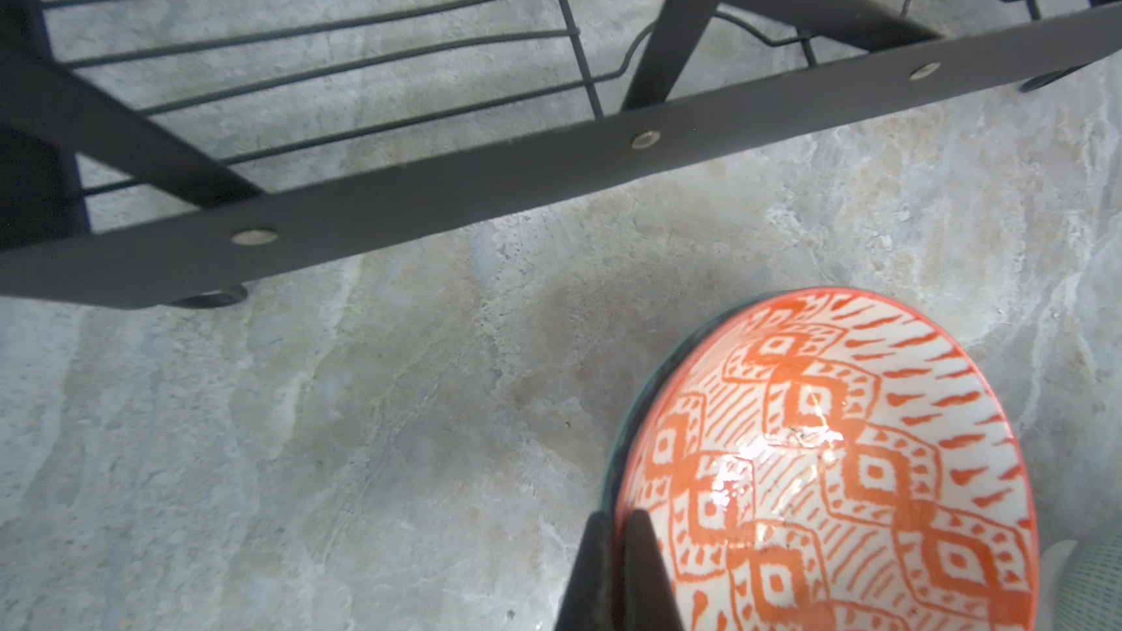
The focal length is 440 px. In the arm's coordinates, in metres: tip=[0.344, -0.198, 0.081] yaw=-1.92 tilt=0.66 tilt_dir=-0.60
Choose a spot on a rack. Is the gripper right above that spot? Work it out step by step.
Rack: at (202, 251)
Spot straight below the gripper: (584, 461)
Error right in the picture ≈ -0.091 m
Error up in the picture ≈ 0.056 m
Picture right, in the arm's axes = (cos(yaw), sin(yaw)) = (cos(-1.92), sin(-1.92)) = (-0.342, -0.940)
Picture up, in the arm's axes = (-sin(yaw), cos(yaw)) = (0.940, -0.342)
Move = error right * picture right + error up * picture up = -0.091 * (-0.342, -0.940) + 0.056 * (0.940, -0.342) = (0.084, 0.066) m
Goal = tip + move = (0.344, -0.198) + (0.084, 0.066) = (0.428, -0.132) m
Length of the move = sqrt(0.084^2 + 0.066^2) = 0.107 m
Lined up (within 0.02 m)? 0.107 >= 0.02, so no
